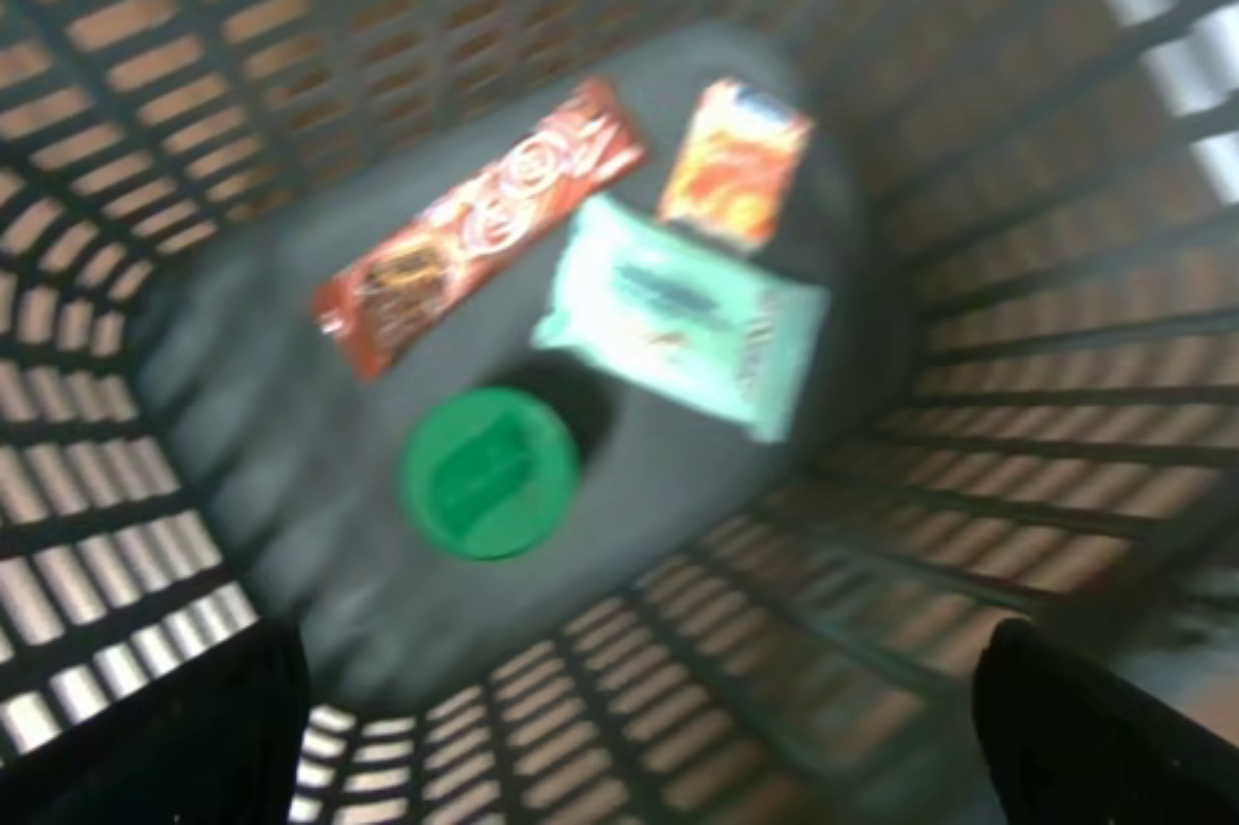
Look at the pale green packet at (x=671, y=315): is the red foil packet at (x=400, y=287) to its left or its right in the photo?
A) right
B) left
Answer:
B) left
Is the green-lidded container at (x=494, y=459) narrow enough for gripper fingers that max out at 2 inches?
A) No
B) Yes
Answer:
A) No
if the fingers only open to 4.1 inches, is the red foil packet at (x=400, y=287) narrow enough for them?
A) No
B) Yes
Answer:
B) Yes
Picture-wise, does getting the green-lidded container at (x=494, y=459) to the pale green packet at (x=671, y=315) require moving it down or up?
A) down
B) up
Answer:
B) up
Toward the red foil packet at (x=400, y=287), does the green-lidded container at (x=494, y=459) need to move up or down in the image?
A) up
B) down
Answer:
A) up
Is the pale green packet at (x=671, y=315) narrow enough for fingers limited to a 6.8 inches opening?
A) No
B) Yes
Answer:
B) Yes
